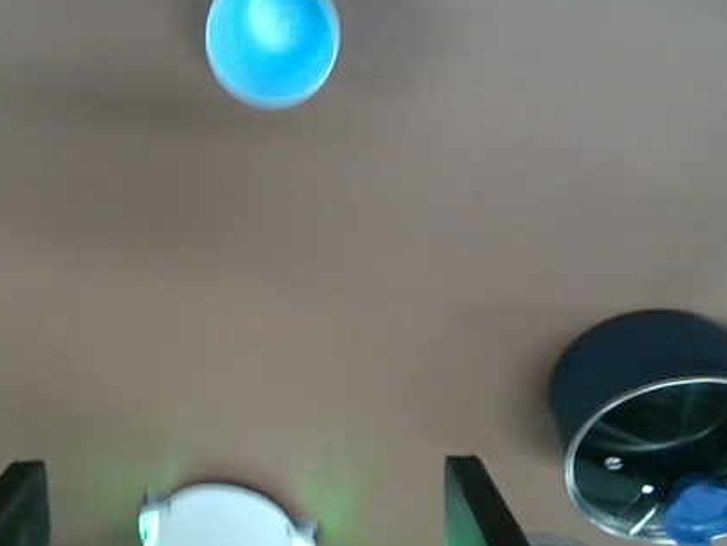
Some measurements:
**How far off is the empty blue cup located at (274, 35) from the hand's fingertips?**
about 339 millimetres

